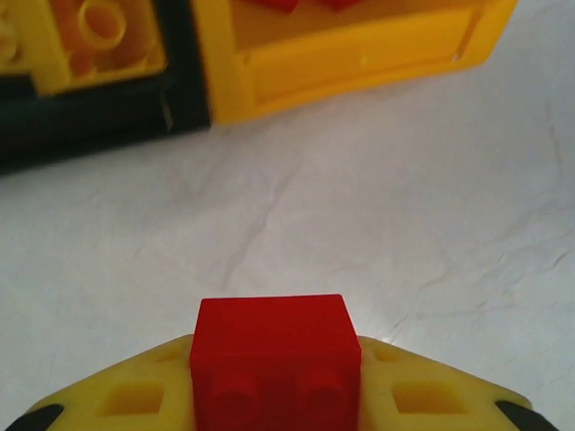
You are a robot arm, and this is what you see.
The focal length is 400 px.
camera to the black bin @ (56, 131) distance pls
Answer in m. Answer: 0.131 metres
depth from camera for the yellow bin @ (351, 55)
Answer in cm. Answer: 15.0 centimetres
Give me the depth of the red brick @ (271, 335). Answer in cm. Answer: 7.6 centimetres
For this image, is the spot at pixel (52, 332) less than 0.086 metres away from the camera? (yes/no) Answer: no
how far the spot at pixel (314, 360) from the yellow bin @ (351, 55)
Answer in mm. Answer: 118 millimetres
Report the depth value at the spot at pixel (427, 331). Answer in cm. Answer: 21.2 centimetres
